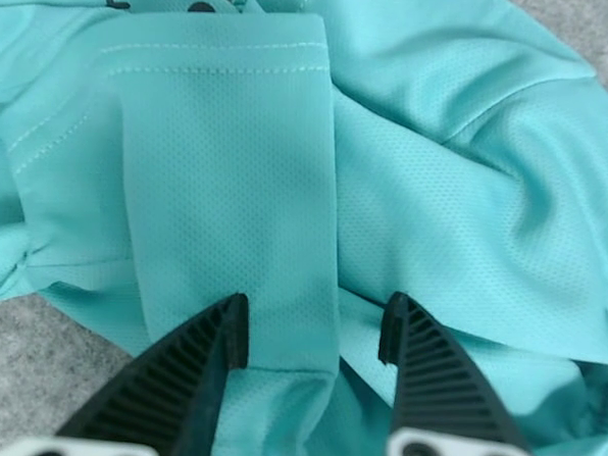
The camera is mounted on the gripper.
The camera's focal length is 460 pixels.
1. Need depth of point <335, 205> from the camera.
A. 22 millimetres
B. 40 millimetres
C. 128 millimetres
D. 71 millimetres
C
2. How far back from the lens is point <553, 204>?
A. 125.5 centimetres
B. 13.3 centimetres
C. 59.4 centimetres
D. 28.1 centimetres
B
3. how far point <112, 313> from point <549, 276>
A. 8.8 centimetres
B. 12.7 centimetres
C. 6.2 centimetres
B
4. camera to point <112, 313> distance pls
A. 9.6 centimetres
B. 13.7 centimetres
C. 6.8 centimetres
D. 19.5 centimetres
B
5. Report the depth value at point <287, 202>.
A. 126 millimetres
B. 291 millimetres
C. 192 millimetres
A
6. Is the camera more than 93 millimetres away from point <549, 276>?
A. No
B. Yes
B
